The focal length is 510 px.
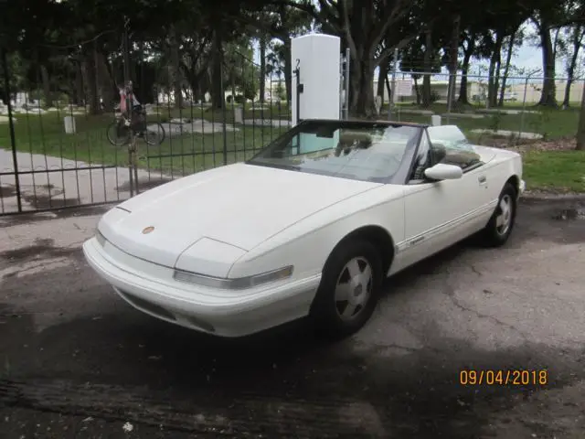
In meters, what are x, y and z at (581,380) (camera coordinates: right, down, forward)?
(1.78, 0.99, 3.14)

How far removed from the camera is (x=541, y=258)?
17.8 ft

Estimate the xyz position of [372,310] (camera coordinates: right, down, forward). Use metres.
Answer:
(0.59, 0.67, 3.78)

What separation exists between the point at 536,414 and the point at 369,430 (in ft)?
3.12

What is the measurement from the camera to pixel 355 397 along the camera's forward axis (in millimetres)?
2955

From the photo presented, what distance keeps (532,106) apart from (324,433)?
78.6ft

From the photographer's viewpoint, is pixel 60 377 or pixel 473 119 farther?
pixel 473 119

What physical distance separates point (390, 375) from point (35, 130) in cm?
1832

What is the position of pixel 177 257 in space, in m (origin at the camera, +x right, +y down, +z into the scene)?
(-0.67, 0.22, 2.97)

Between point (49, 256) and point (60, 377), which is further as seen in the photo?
point (49, 256)

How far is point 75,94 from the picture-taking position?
717 cm

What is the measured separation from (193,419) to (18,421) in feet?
3.04

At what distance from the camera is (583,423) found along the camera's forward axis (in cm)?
274

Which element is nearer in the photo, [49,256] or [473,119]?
[49,256]

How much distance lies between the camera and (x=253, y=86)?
8.22 metres

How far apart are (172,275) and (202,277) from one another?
0.22m

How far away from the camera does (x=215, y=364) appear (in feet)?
10.9

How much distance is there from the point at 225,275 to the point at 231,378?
750 mm

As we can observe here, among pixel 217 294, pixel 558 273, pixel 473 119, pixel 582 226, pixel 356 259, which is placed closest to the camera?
pixel 217 294

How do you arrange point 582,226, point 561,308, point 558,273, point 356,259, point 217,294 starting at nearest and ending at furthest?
point 217,294
point 356,259
point 561,308
point 558,273
point 582,226

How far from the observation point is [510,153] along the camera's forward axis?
19.0 feet

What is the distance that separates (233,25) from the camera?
21203mm

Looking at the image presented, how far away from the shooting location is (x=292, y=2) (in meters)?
22.4
